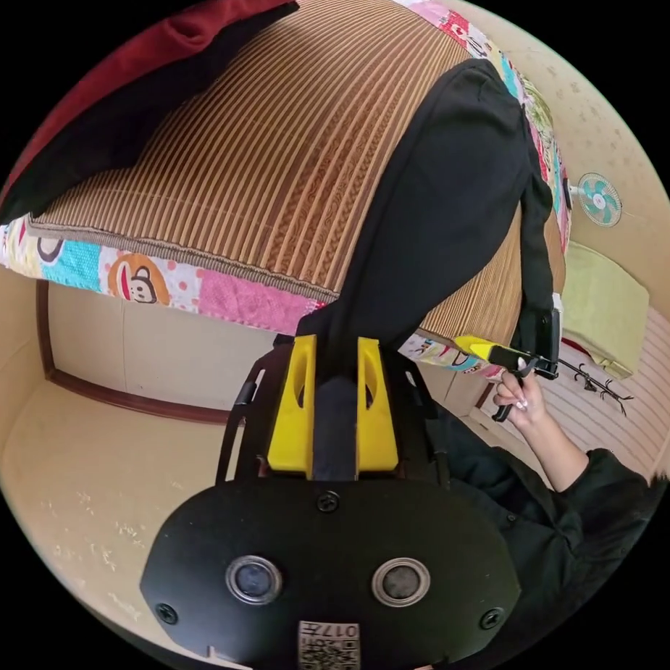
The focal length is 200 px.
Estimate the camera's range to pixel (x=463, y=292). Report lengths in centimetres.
Roughly 32.4 cm.
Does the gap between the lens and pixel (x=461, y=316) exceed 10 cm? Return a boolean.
true
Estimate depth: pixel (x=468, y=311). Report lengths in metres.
Maybe 0.348 m.
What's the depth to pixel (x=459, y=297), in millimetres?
323 mm.
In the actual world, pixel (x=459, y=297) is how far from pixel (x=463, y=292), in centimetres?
I get 1.4 cm.
